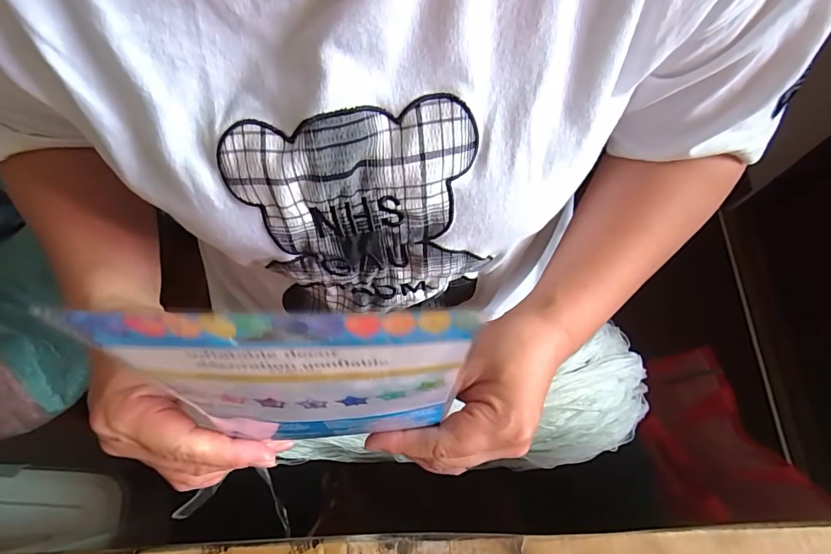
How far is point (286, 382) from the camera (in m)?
0.168
